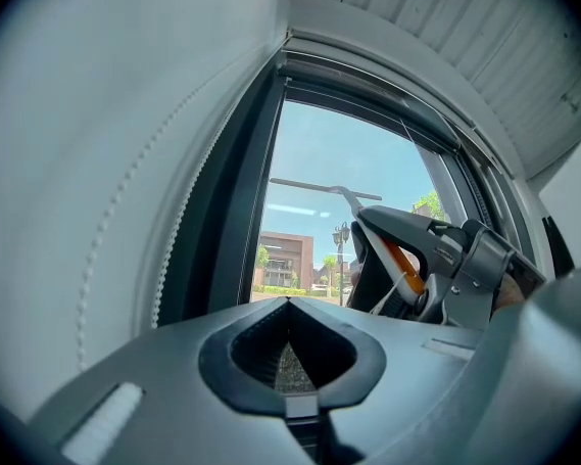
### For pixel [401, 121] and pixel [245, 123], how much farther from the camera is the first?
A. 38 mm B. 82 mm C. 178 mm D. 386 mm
C

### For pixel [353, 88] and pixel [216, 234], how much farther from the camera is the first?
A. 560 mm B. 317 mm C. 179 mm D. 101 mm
C

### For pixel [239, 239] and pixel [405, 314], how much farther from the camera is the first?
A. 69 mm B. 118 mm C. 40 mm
A

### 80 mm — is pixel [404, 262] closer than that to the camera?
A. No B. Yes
A

